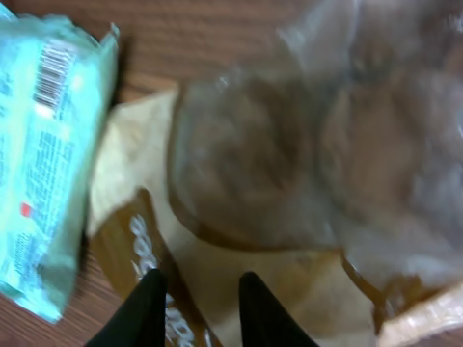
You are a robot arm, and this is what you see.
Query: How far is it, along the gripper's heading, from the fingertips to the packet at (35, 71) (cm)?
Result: 5.5 centimetres from the fingertips.
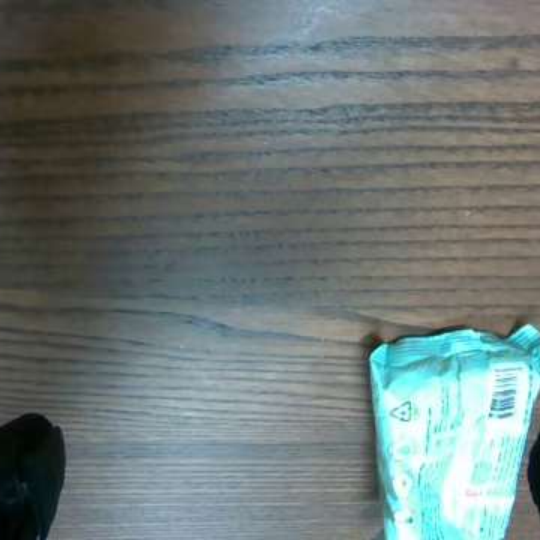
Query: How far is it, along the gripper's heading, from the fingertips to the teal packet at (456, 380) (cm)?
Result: 9.0 centimetres from the fingertips.
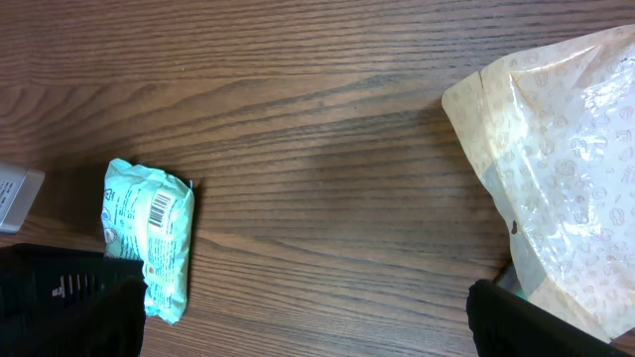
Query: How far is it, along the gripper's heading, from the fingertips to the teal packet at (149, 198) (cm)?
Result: 14.3 centimetres from the fingertips.
